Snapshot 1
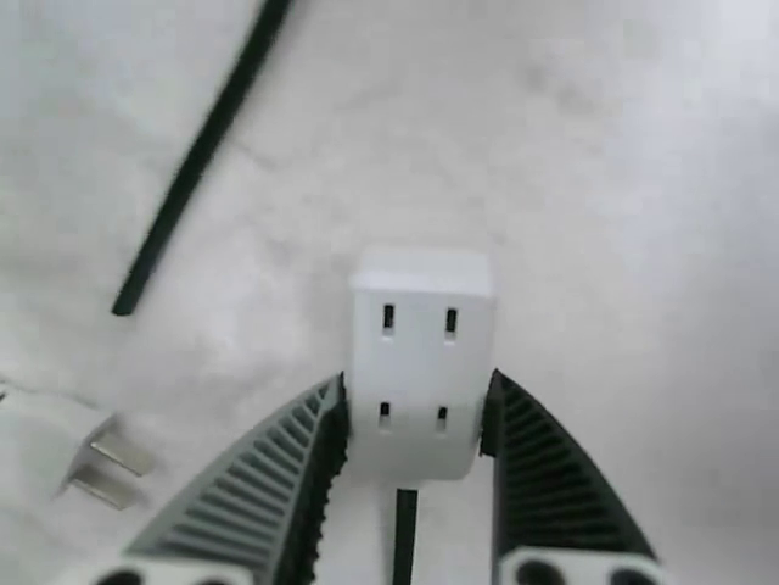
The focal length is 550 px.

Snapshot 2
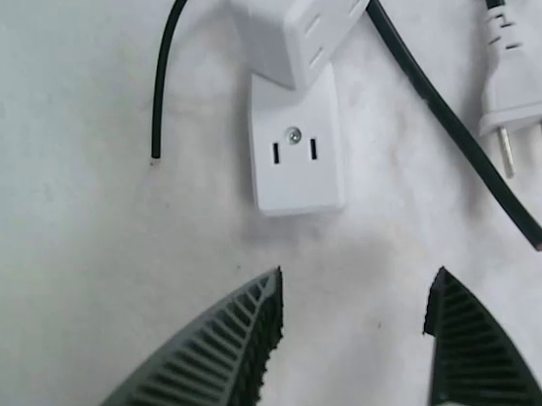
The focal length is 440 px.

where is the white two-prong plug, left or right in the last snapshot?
right
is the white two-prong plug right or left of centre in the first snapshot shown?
left
